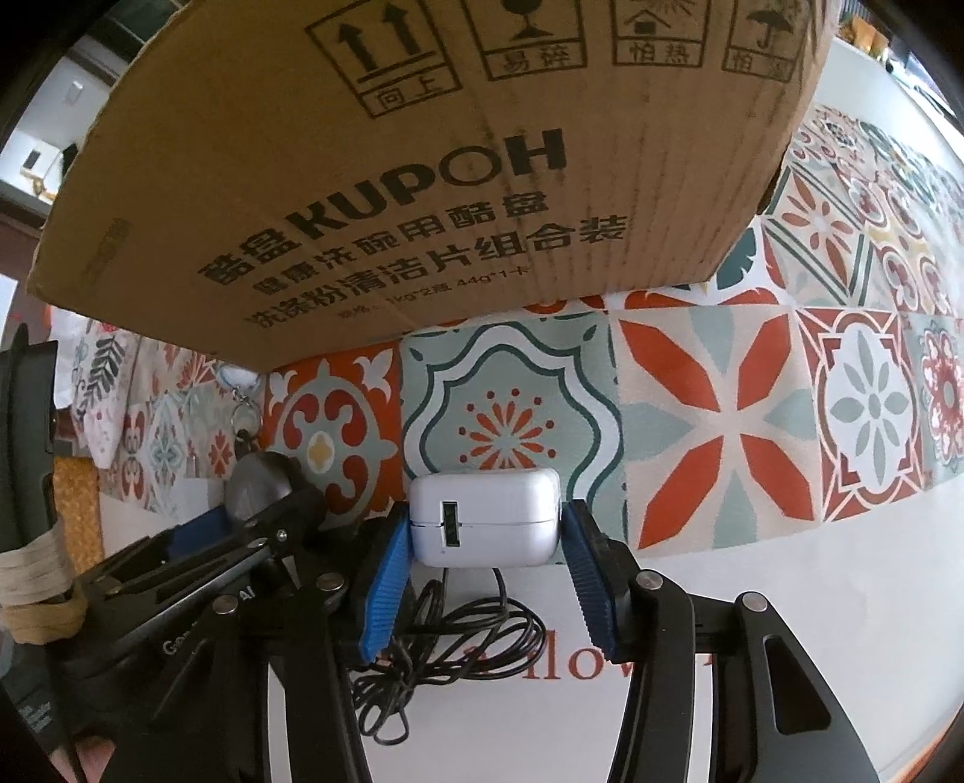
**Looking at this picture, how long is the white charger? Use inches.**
Approximately 1.7 inches

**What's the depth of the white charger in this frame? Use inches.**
Approximately 4.1 inches

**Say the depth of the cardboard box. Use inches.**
Approximately 2.3 inches

